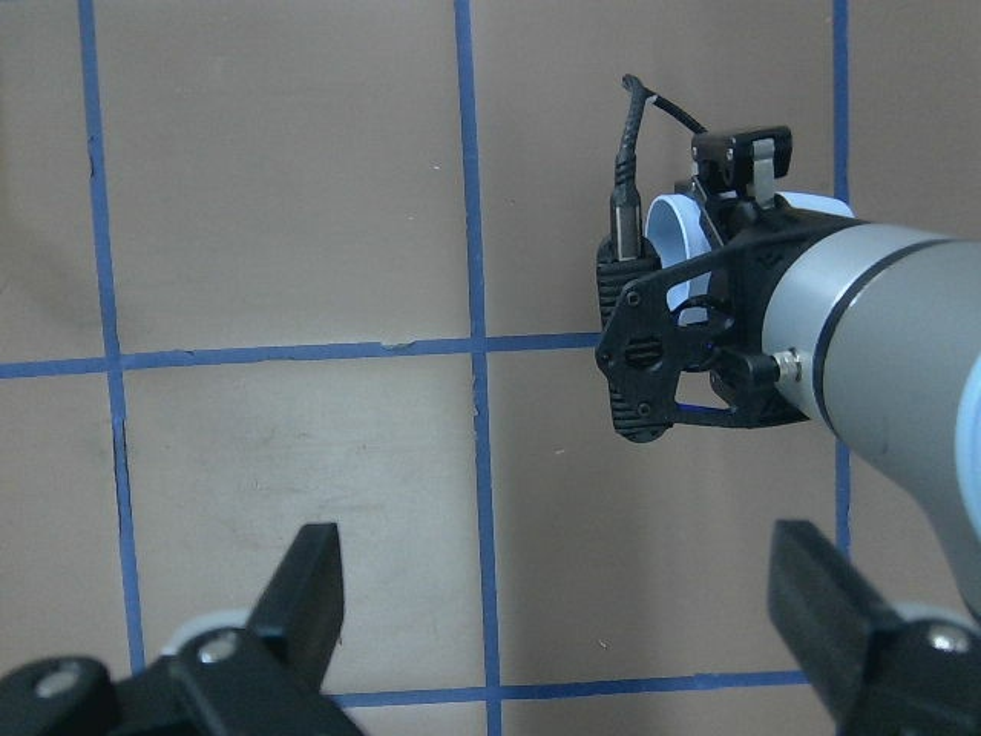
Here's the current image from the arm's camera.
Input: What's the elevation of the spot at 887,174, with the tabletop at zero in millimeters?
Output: 0
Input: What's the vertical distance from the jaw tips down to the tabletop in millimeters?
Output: 315
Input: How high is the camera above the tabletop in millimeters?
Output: 470
